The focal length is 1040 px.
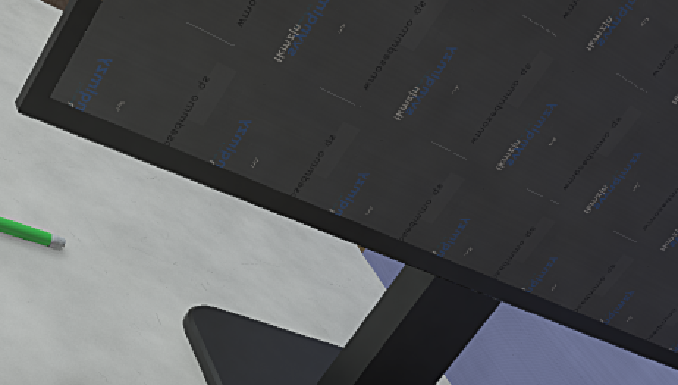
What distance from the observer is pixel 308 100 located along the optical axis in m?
0.473

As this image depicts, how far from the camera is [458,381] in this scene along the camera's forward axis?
112.2 centimetres

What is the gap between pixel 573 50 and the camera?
20.40 inches

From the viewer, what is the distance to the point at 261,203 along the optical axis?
1.621 feet

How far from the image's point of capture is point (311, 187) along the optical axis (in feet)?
1.640

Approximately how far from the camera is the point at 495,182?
1.788 feet

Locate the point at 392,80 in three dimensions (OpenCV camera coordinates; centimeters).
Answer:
(2.4, -5.1, 48.5)

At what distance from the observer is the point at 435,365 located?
2.032 ft

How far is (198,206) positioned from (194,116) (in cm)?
33.6

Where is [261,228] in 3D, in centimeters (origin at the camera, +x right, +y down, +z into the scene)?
(-6.1, 2.8, 82.4)

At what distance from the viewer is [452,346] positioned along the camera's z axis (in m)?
0.616

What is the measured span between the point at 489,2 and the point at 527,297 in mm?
193
